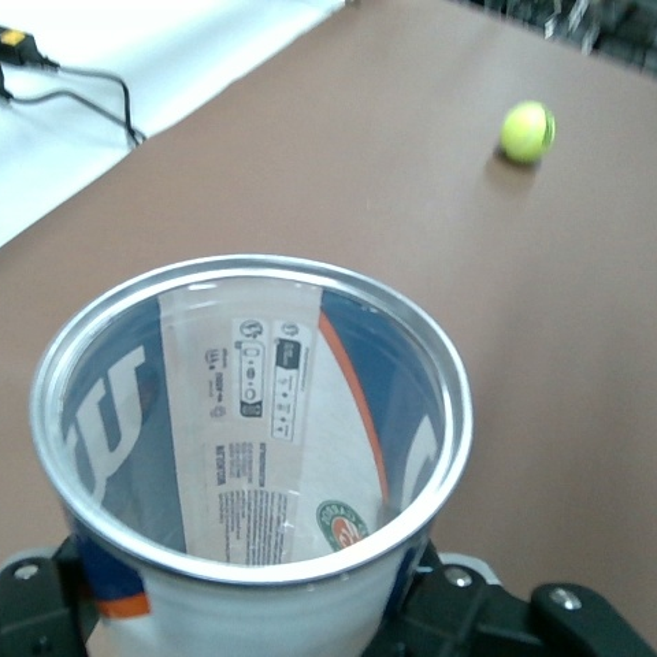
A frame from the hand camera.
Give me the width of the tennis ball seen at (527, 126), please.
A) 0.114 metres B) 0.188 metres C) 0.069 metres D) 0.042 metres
C

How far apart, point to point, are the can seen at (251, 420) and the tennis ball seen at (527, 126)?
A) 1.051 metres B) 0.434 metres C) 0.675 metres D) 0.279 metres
C

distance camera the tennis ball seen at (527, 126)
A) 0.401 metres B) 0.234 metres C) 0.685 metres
C

